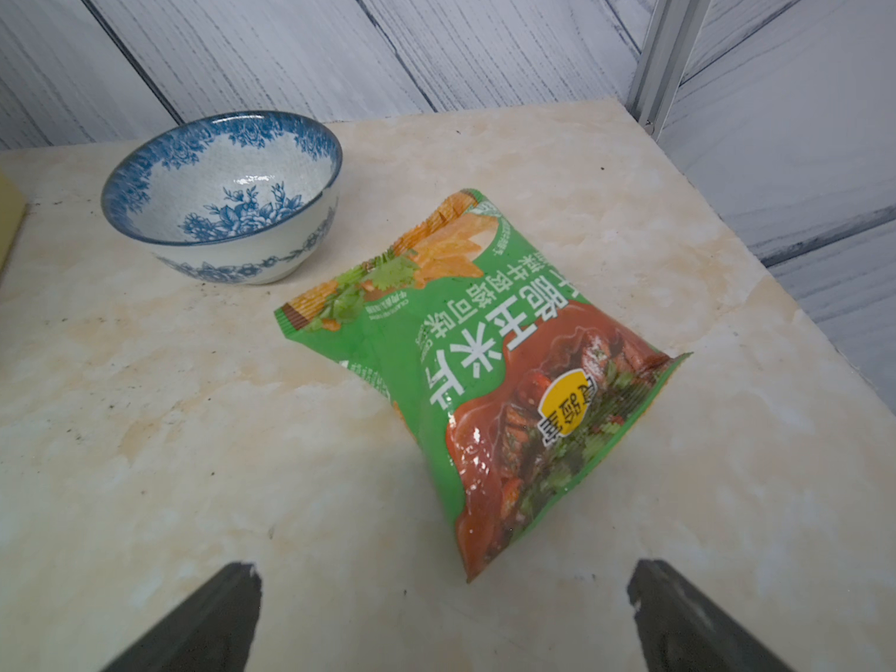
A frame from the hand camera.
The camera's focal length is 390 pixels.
Figure out whether the patterned bowl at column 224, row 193 lies left or right of the hand.
Answer:
With the gripper as reference, the patterned bowl sits to the left.
How far ahead, along the approach direction, is the patterned bowl from the gripper fingers?
Answer:
The fingertips would come level with the patterned bowl after a forward move of 195 mm.
